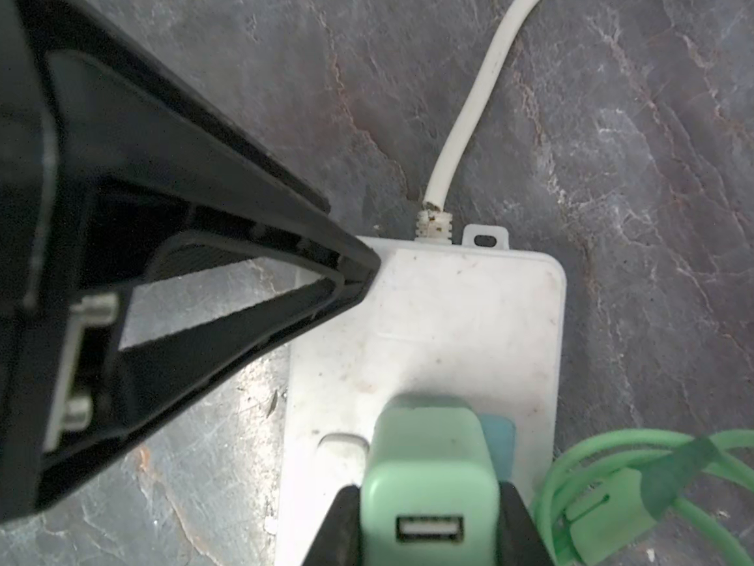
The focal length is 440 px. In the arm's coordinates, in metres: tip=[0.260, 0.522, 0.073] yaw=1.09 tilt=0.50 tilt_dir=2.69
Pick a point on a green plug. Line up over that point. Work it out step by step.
Green plug: at (428, 475)
Where the gripper would land: (424, 517)
Error right in the image: about 0.001 m
Error up in the image: about 0.015 m
Image right, in the arm's axes = (cos(yaw), sin(yaw)) = (cos(1.09), sin(1.09)) = (0.462, 0.887)
Image up, in the arm's axes = (-sin(yaw), cos(yaw)) = (-0.887, 0.462)
Move = error right * image right + error up * image up = 0.001 * (0.462, 0.887) + 0.015 * (-0.887, 0.462) = (-0.013, 0.008) m
Goal = tip + move = (0.260, 0.522) + (-0.013, 0.008) = (0.247, 0.530) m
Distance to move = sqrt((-0.013)^2 + 0.008^2) = 0.015 m
Lined up already (within 0.02 m)? 0.015 < 0.02, so yes
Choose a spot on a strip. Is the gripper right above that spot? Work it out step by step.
Strip: at (465, 312)
Where the gripper would land: (424, 517)
Error right in the image: about 0.011 m
Error up in the image: about 0.040 m
Image right, in the arm's axes = (cos(yaw), sin(yaw)) = (cos(1.09), sin(1.09)) = (0.462, 0.887)
Image up, in the arm's axes = (-sin(yaw), cos(yaw)) = (-0.887, 0.462)
Move = error right * image right + error up * image up = 0.011 * (0.462, 0.887) + 0.040 * (-0.887, 0.462) = (-0.030, 0.028) m
Goal = tip + move = (0.260, 0.522) + (-0.030, 0.028) = (0.230, 0.550) m
Distance to move = sqrt((-0.030)^2 + 0.028^2) = 0.041 m
Lined up (within 0.02 m)? 0.041 >= 0.02, so no
